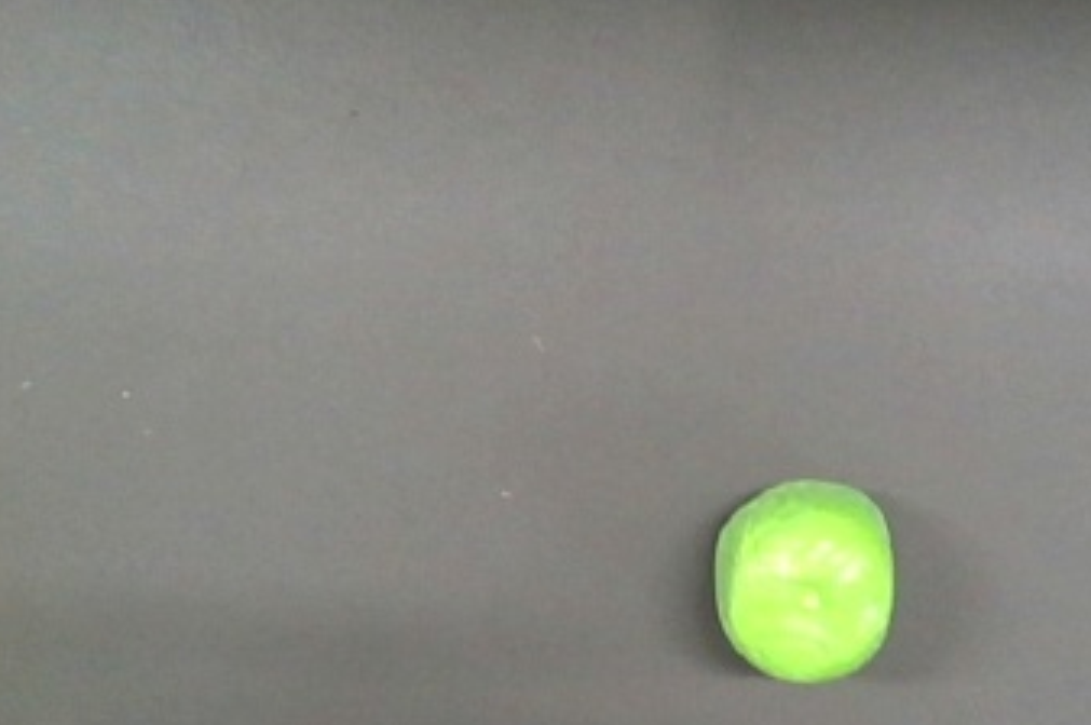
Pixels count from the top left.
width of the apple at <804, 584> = 7 cm
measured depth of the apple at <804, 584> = 45 cm
